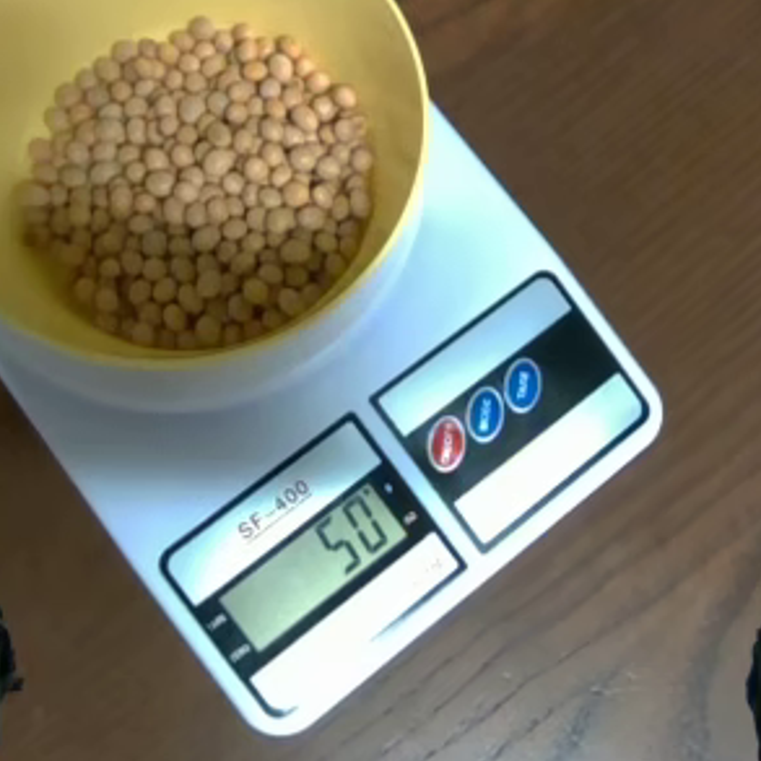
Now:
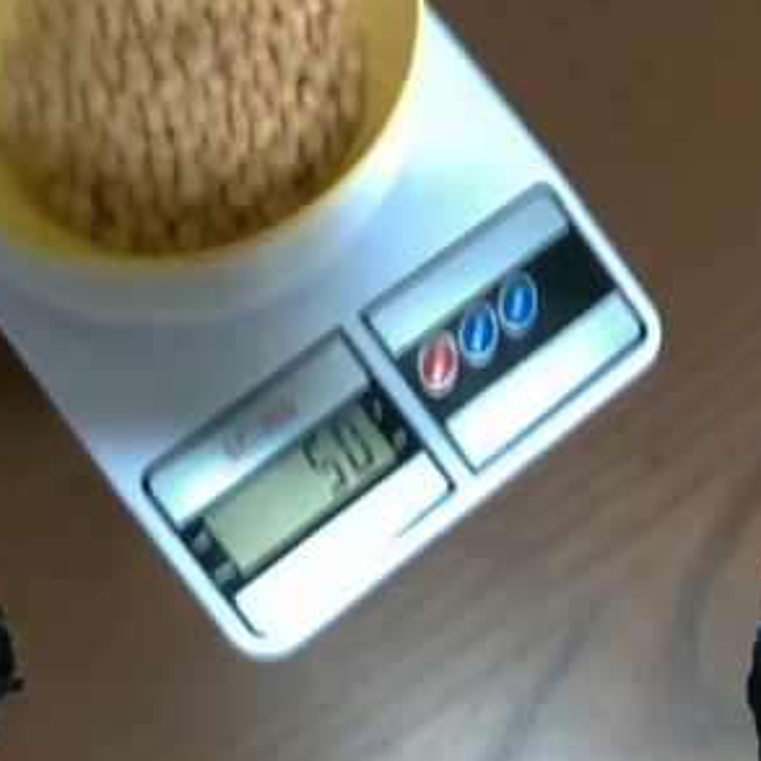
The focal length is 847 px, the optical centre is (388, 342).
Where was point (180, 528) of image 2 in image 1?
[197, 608]
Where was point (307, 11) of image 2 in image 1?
[319, 116]
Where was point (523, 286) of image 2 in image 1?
[527, 371]
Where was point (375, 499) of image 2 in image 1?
[387, 579]
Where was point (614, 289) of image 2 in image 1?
[617, 371]
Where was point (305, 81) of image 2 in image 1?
[317, 183]
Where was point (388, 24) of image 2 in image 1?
[395, 125]
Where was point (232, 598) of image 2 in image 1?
[248, 678]
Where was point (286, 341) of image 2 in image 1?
[301, 426]
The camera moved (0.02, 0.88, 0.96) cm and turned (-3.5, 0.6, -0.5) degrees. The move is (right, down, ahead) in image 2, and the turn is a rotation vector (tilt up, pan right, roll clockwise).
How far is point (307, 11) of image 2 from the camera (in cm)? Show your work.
Same point in image 1: (319, 116)
Lens distortion: small
Corrected for the turn = (319, 116) rotated by (3.5, -0.6, 0.5) degrees = (311, 59)
Disparity in y = 59 − 11 = 48 px
Pixels from centre = 59 − 342 = -283 px
Depth = (focal length × move down − pixels from centre × move ahead) ÷ disparity = (847 × 0.88 − (-283) × 0.96) ÷ 48 = (745.36 − (-271.68)) ÷ 48 = 1017.04 ÷ 48 = 21.2 cm
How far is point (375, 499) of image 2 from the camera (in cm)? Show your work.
Same point in image 1: (387, 579)
Lens distortion: small
Corrected for the turn = (387, 579) rotated by (3.5, -0.6, 0.5) degrees = (376, 524)
Disparity in y = 524 − 499 = 25 px
Pixels from centre = 524 − 342 = 182 px
Depth = (focal length × move down − pixels from centre × move ahead) ÷ disparity = (847 × 0.88 − 182 × 0.96) ÷ 25 = (745.36 − 174.72) ÷ 25 = 570.64 ÷ 25 = 22.8 cm
